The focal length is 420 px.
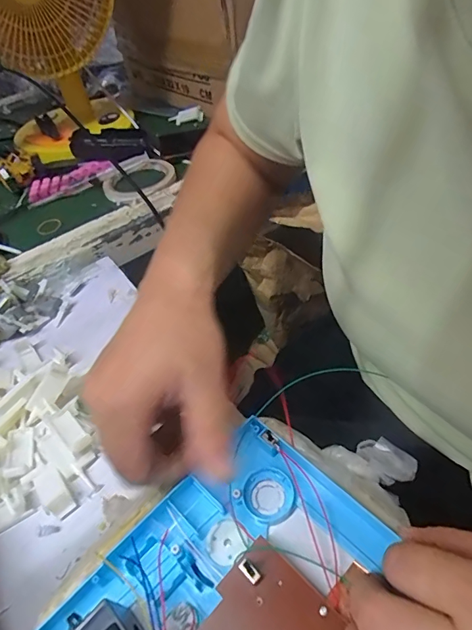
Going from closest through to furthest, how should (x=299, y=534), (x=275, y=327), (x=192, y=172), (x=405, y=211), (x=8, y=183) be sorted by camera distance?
(x=405, y=211) → (x=299, y=534) → (x=192, y=172) → (x=8, y=183) → (x=275, y=327)

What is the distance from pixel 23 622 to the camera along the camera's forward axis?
254 mm

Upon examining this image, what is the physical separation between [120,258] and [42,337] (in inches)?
5.44

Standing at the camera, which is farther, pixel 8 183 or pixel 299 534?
pixel 8 183

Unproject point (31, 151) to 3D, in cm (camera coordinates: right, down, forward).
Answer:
(-30.0, -24.0, 62.1)

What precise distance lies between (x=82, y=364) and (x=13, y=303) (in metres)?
0.107

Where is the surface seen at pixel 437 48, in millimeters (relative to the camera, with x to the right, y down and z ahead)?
(87, -115, 182)

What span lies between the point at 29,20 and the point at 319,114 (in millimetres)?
520

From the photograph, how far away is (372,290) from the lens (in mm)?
242

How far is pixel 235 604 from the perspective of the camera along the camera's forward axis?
0.213 metres

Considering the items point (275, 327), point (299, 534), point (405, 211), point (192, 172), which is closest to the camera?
point (405, 211)

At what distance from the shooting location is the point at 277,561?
224 millimetres

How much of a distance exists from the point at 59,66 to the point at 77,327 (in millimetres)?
385

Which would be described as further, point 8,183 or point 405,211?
point 8,183

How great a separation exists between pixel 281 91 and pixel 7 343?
1.082 ft

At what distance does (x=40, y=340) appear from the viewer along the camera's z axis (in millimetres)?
407

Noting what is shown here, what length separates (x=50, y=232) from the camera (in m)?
0.516

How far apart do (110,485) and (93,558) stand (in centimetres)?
6.9

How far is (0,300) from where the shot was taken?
422 mm

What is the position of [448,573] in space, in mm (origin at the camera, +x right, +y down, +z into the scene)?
(85, 103, 169)

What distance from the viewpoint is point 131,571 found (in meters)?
0.230

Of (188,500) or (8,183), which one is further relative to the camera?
(8,183)

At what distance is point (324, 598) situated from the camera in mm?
212
